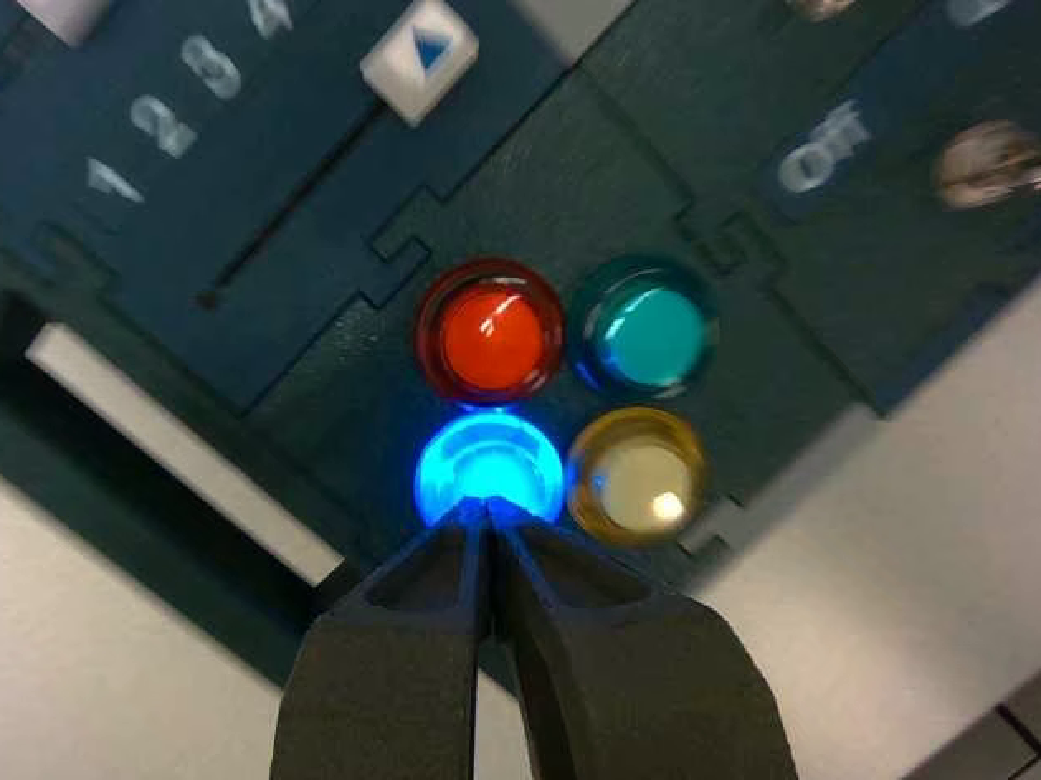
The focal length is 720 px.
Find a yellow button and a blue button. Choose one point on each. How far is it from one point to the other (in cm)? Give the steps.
Yellow button: pixel (636, 473), depth ≈ 15.6 cm
Blue button: pixel (489, 471), depth ≈ 15.2 cm
Offset across the image ≈ 3.2 cm
Depth offset = 15.6 - 15.2 = 0.4 cm
Straight-line distance = √(offset across the image² + depth offset²) = √(3.2² + 0.4²) = 3.2 cm
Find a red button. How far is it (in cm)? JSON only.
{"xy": [489, 331], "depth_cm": 14.4}
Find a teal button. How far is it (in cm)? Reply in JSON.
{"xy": [643, 328], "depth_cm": 14.6}
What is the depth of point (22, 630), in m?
0.257
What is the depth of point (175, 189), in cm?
14.1
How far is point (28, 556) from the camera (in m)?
0.250
